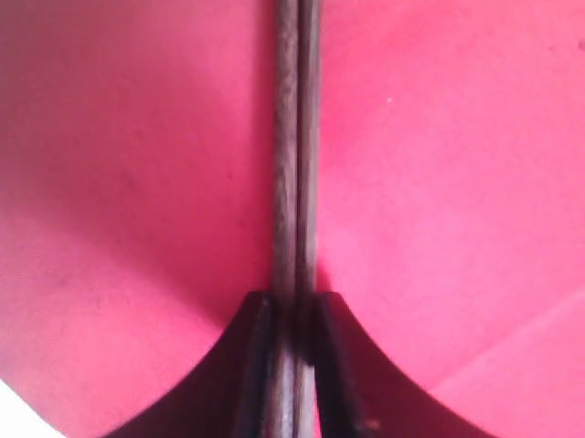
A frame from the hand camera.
Tell me the end-effector-frame translation to the chopsticks near x=297, y=137. I need it in meters.
Answer:
right 0.002 m; up 0.047 m; forward 0.011 m
